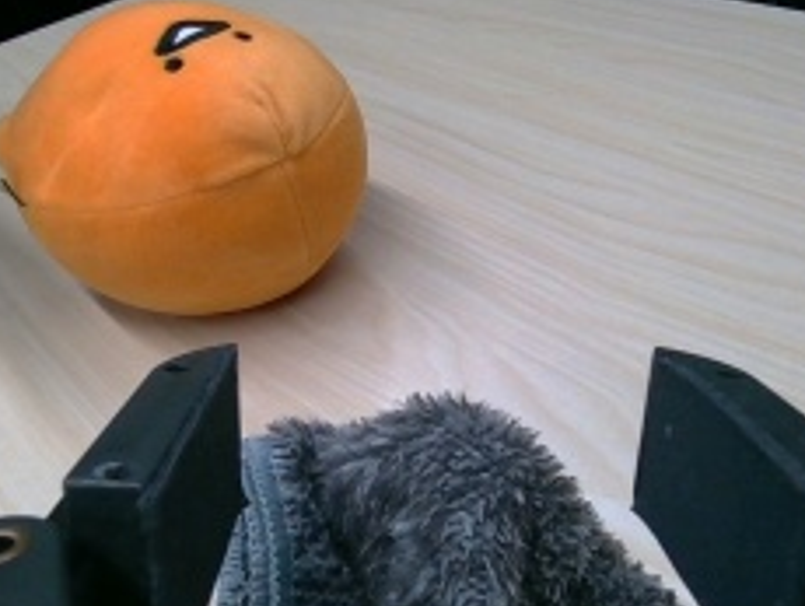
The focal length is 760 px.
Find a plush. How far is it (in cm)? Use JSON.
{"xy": [180, 141], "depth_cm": 23.4}
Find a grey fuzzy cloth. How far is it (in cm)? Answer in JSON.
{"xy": [495, 590], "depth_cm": 11.1}
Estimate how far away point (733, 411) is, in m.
0.08
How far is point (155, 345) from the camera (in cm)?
28.7
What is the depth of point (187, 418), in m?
0.08
